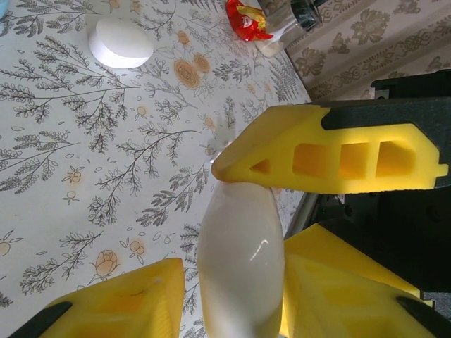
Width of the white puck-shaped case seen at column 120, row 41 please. 5.2 cm
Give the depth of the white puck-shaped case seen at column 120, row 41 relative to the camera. That's 24.7 cm.
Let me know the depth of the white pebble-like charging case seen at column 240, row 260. Looks like 6.7 cm.
